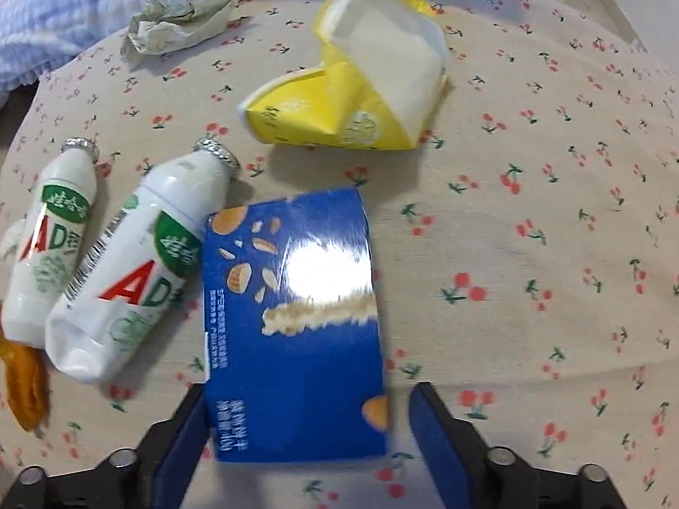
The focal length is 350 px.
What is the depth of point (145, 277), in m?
0.119
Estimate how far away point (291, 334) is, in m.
0.111
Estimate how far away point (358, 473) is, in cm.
11.7
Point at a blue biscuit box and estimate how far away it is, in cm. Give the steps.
Position in the image: (293, 390)
Edges: (206, 339), (377, 320)
Size in pixels = sqrt((377 - 206)^2 + (339 - 320)^2) = 172 px
Physical size: about 5.7 cm
Distance = focal length * physical size / size in pixels = 350 * 5.7 / 172 = 11.6 cm
